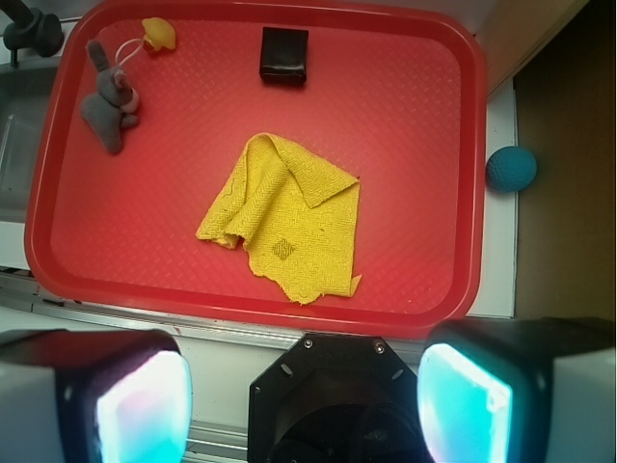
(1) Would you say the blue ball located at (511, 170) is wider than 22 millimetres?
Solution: yep
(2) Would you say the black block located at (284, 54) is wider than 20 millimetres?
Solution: yep
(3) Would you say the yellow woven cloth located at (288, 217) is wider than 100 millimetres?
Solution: yep
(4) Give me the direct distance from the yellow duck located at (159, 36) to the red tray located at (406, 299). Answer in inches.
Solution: about 13.7 inches
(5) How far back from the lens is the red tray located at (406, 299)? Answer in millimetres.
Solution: about 293 millimetres
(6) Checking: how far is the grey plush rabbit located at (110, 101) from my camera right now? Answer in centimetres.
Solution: about 27.8 centimetres
